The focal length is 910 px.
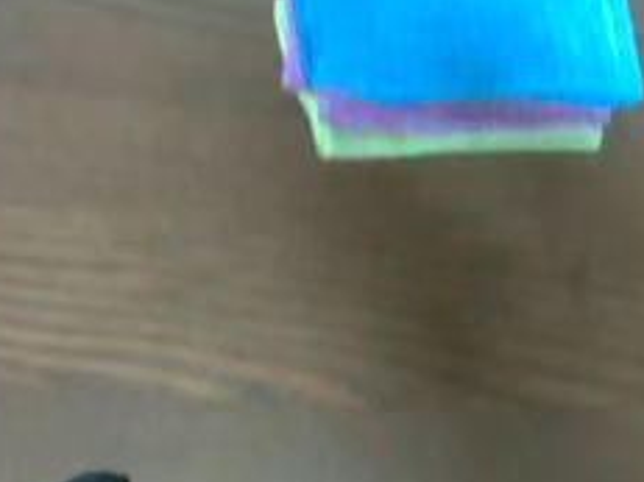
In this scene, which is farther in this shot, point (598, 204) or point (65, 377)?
point (598, 204)

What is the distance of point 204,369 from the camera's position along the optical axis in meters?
0.43

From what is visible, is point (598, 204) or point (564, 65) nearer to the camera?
point (564, 65)

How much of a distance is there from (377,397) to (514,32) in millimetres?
180

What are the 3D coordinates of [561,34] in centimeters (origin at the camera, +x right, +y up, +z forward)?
(11.0, 9.6, 40.5)

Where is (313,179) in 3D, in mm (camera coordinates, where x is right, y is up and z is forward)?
(-2, 31, 468)

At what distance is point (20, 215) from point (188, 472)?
144mm

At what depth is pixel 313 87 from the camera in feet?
1.30

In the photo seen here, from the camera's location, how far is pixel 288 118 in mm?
482

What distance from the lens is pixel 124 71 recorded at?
493 mm

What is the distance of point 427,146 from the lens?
0.47 metres

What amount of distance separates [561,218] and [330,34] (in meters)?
0.15

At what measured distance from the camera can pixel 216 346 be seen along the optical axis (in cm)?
43.7

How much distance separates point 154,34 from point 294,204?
12.1 cm

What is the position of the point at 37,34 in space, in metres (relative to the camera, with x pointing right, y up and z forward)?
(-0.139, 0.105, 0.501)

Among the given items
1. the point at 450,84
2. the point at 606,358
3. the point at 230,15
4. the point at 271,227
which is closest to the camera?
the point at 450,84

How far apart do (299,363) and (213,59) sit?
170 mm

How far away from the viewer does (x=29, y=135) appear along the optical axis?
1.570ft

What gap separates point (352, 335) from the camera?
1.436 ft

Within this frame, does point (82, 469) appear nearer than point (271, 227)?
Yes

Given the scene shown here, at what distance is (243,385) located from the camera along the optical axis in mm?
430

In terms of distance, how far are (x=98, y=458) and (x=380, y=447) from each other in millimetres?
118

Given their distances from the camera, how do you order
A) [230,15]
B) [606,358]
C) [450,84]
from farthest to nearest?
[230,15] > [606,358] > [450,84]
